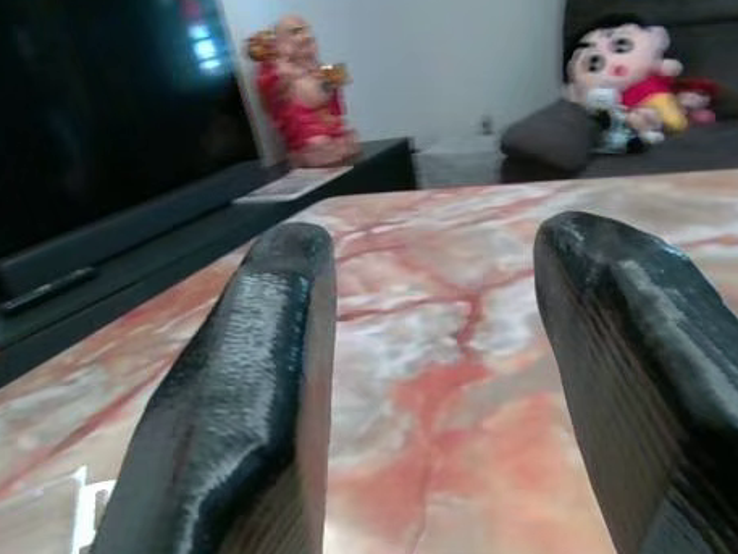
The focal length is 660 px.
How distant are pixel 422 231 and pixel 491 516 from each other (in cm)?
37.8

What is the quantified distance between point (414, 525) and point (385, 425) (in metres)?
0.075

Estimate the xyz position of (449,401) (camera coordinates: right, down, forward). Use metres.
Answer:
(0.041, 0.064, 0.331)

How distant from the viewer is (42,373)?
20.51 inches

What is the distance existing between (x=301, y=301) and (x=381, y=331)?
1.178 ft

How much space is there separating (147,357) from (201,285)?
0.480ft

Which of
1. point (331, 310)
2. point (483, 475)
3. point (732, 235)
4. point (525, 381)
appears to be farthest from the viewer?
point (732, 235)

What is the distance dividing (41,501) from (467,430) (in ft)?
0.741

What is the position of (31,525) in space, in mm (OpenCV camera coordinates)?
(-168, 124, 320)

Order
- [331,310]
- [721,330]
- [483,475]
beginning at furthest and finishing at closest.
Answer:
[483,475] > [331,310] > [721,330]

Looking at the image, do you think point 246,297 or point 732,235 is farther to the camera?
point 732,235

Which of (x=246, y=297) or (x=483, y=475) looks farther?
(x=483, y=475)

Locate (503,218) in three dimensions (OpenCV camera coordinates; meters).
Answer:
(0.119, -0.051, 0.583)

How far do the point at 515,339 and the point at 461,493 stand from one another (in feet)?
0.427

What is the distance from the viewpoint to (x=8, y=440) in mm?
424

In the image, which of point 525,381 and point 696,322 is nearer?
point 696,322

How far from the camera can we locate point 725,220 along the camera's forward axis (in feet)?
1.527

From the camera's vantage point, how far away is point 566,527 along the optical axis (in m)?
0.234

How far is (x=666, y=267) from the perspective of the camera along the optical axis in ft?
0.234

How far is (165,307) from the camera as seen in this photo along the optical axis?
597mm

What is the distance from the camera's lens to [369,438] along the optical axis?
1.044 ft

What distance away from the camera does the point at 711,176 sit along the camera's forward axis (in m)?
0.561

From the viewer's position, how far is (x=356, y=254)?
0.590 m
